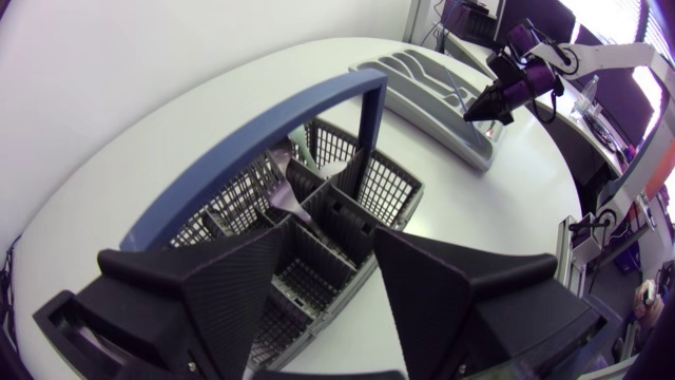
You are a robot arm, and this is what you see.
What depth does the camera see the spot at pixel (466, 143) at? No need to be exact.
17 in

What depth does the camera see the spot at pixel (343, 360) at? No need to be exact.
8 in

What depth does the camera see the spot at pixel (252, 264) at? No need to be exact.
3 in

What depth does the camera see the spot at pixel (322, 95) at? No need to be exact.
5 in

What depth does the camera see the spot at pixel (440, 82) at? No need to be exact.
22 in

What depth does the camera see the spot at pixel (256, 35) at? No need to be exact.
23 in

